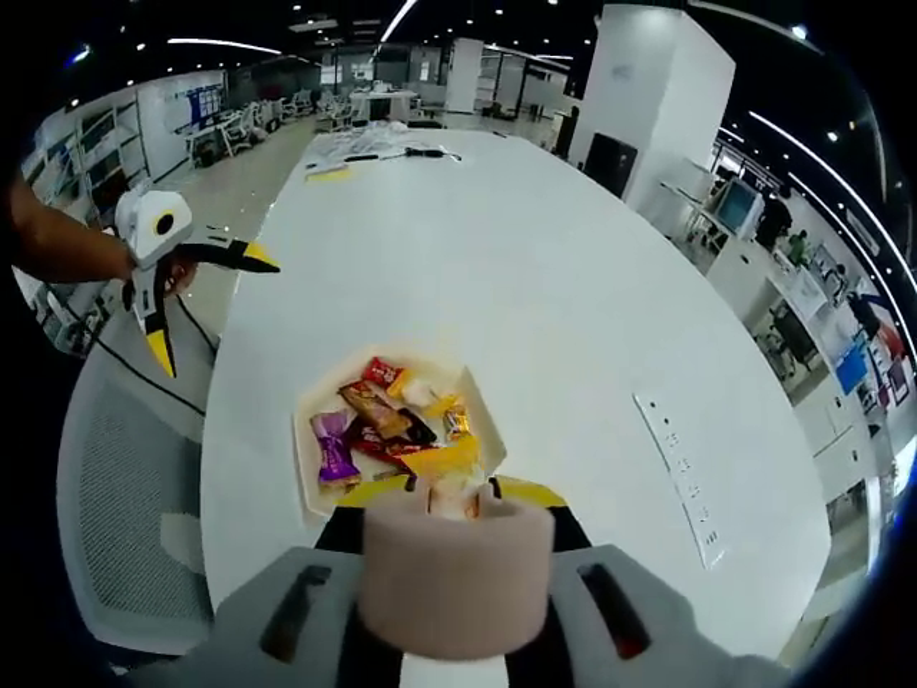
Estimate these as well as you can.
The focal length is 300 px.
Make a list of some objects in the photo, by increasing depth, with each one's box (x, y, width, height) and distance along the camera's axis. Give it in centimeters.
- purple wrapped candy: [311, 410, 50, 79], 26.0 cm
- brown wrapped candy: [340, 381, 71, 59], 29.0 cm
- red wrapped candy: [361, 357, 43, 33], 33.3 cm

